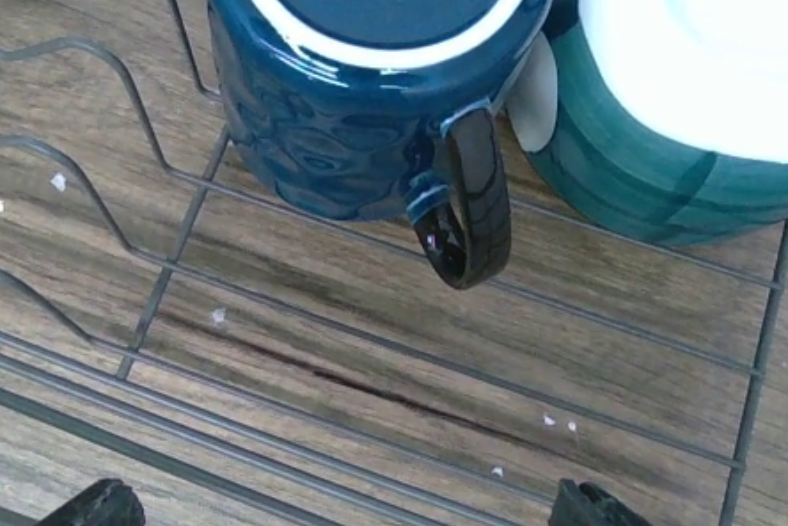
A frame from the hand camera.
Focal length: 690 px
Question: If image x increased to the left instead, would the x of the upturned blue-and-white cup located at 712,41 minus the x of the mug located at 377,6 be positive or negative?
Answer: negative

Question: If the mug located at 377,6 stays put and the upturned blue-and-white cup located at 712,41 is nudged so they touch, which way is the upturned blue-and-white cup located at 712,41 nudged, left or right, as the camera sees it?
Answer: left

